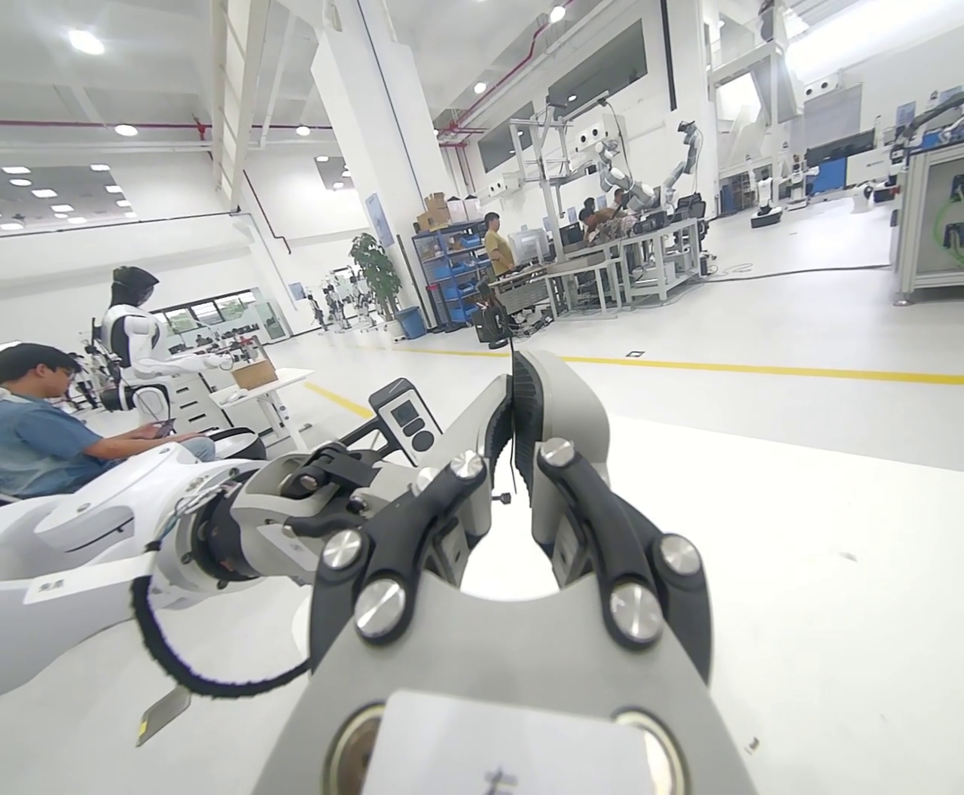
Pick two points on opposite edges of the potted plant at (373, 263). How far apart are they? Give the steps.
Actual span ≈ 130.7 cm
Edge pixels: (359, 236), (398, 309)
Span in the image = √((398 - 359)² + (309 - 236)²) = 83 px
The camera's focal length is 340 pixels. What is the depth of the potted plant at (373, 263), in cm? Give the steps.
Depth = focal length · actual span / span in the image = 340 · 130.7 / 83 = 535.4 cm
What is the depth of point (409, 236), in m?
5.05
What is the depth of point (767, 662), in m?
0.28
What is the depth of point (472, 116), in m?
6.67
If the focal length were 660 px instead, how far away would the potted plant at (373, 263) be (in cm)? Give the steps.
Depth = focal length · actual span / span in the image = 660 · 130.7 / 83 = 1039.3 cm
